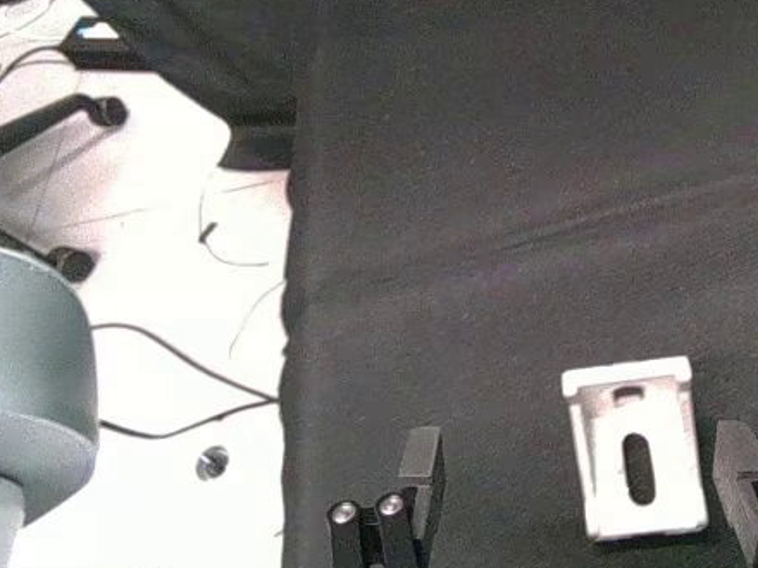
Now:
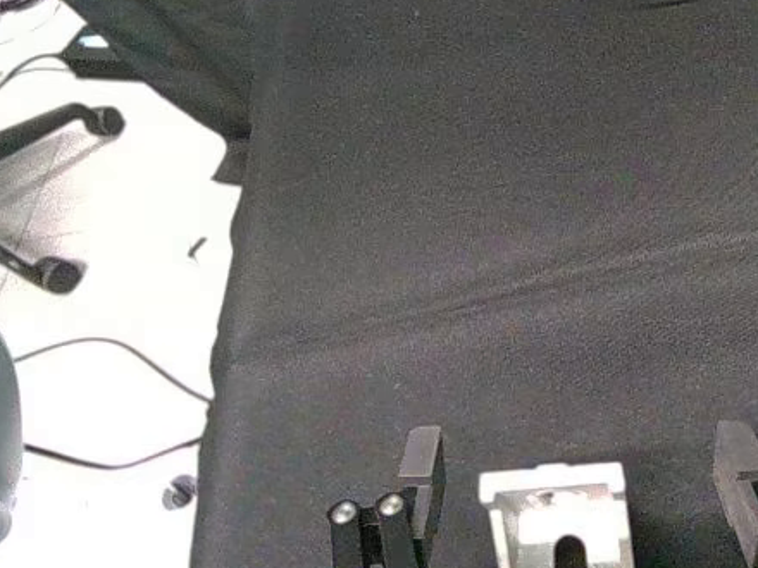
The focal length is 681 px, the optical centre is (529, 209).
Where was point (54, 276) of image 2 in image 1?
[67, 265]
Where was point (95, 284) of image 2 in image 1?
[110, 272]
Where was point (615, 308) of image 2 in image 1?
[660, 241]
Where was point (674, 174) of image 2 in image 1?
[705, 121]
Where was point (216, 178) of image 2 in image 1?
[222, 164]
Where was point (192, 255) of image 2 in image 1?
[203, 241]
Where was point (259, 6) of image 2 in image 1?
out of view
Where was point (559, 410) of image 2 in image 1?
[614, 331]
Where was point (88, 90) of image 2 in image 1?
[89, 81]
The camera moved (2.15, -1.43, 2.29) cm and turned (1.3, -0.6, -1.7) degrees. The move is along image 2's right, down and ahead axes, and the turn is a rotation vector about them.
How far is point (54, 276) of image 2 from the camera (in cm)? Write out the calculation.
Same point in image 1: (67, 265)
Lens distortion: small
Corrected for the turn = (67, 265) rotated by (-1.3, 0.6, 1.7) degrees = (75, 267)
Shift in x = 75 - 54 = 21 px
Pixels from centre = 75 - 529 = -454 px
Depth = (focal length * move right - pixels from centre * move ahead) / shift = (681 * 2.15 - (-454) * 2.29) / 21 = (1464.15 - (-1039.66)) / 21 = 2503.81 / 21 = 119.2 cm
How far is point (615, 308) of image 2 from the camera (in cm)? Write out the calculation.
Same point in image 1: (660, 241)
Lens distortion: small
Corrected for the turn = (660, 241) rotated by (-1.3, 0.6, 1.7) degrees = (666, 261)
Shift in x = 666 - 615 = 51 px
Pixels from centre = 666 - 529 = 137 px
Depth = (focal length * move right - pixels from centre * move ahead) / shift = (681 * 2.15 - 137 * 2.29) / 51 = (1464.15 - 313.73) / 51 = 1150.42 / 51 = 22.6 cm
